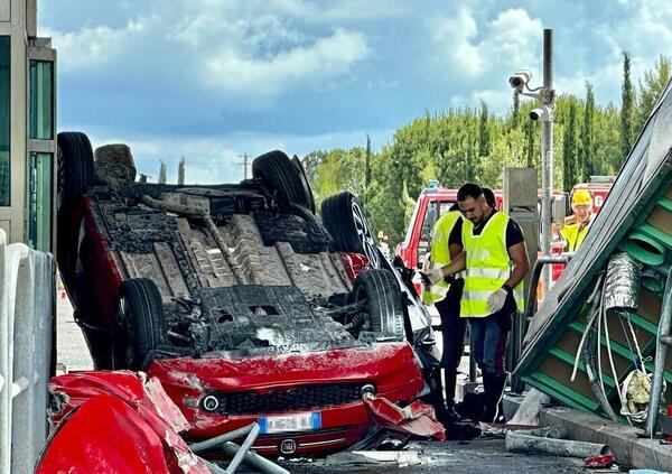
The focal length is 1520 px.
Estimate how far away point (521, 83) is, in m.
18.953
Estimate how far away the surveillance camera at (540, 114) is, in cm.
1929.7
